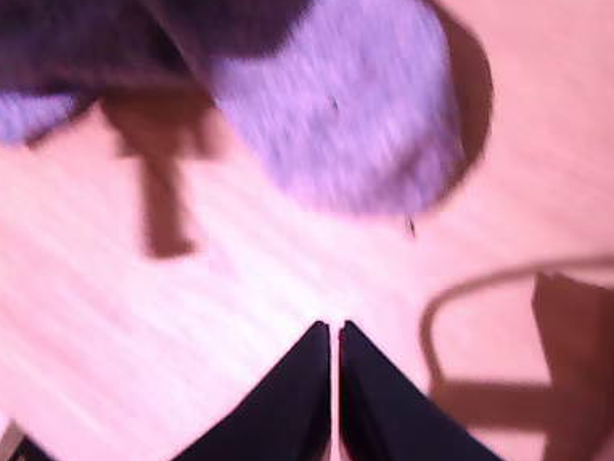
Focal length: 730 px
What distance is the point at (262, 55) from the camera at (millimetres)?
260 millimetres

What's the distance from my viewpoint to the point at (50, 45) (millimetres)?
269 millimetres

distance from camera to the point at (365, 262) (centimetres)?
25.8 centimetres

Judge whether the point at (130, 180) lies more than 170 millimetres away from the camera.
yes

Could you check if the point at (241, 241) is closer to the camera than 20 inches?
yes

